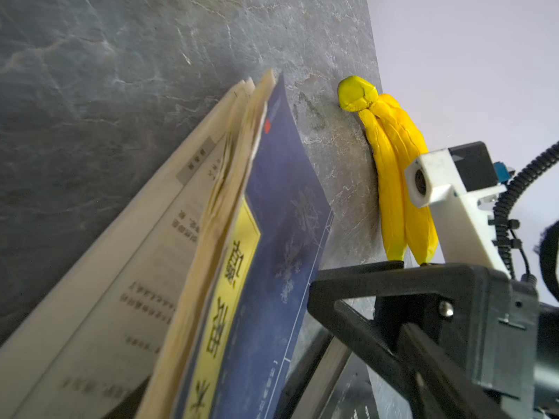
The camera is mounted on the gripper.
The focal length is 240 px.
To line up the gripper with the screw at x=445, y=309, which way, left or right, should the gripper be moved in the camera's view?
Answer: Right
From the viewpoint of someone standing in front of the camera but facing away from the lens, on which side, right or left, does the yellow title label at x=215, y=346 sit relative to the screw at x=445, y=309?
Answer: Left
